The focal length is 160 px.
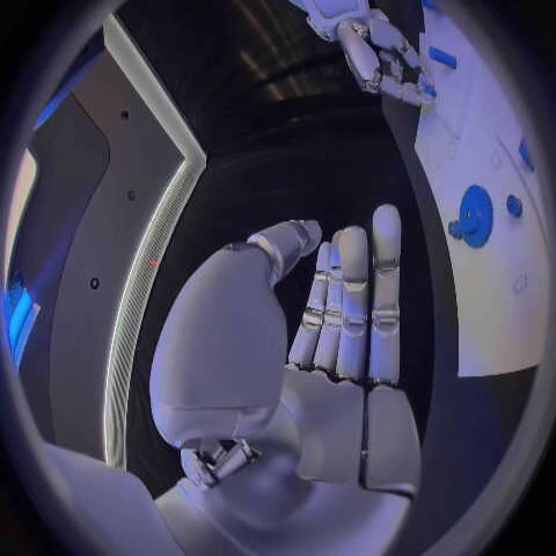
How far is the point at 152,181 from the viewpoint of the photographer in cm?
115.4

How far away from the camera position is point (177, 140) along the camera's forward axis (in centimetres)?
133.9
